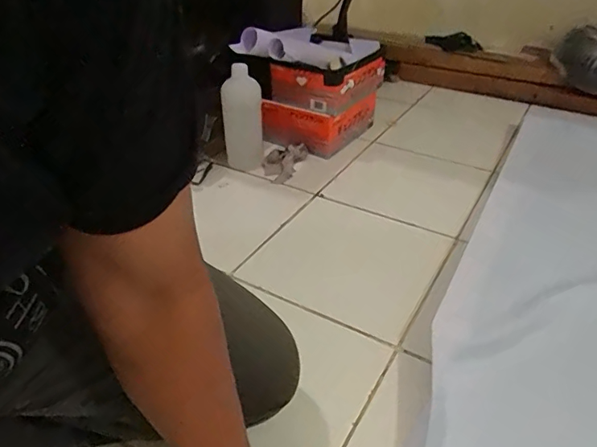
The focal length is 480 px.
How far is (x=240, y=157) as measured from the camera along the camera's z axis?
110.8 centimetres

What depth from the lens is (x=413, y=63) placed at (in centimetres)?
159.6

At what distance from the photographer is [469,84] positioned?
1.552 m

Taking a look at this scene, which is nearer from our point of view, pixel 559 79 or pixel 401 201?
pixel 401 201

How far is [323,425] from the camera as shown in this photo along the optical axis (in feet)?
2.017

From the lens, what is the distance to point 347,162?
1.175 metres

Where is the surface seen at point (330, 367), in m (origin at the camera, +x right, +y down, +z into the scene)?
(0.048, 0.219, 0.728)

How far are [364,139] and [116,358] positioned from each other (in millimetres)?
985

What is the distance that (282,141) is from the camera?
1.192m

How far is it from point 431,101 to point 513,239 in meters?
0.735

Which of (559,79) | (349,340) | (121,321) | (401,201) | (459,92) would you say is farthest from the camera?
(459,92)

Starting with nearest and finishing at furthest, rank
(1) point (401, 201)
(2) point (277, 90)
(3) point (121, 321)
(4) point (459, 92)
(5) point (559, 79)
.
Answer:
1. (3) point (121, 321)
2. (1) point (401, 201)
3. (2) point (277, 90)
4. (5) point (559, 79)
5. (4) point (459, 92)

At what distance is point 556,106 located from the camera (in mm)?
1395

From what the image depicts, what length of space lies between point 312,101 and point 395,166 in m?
0.254

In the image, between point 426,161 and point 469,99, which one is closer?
point 426,161

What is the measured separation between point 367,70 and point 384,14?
612mm

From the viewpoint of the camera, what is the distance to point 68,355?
1.422 ft

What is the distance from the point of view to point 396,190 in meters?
1.081

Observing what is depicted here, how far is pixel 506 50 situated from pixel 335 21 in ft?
2.026

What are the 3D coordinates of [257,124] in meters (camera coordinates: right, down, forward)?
(-0.094, -0.230, 1.110)

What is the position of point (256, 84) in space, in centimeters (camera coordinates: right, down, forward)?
(-9.2, -30.6, 105.2)

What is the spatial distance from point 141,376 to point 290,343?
21.6 cm
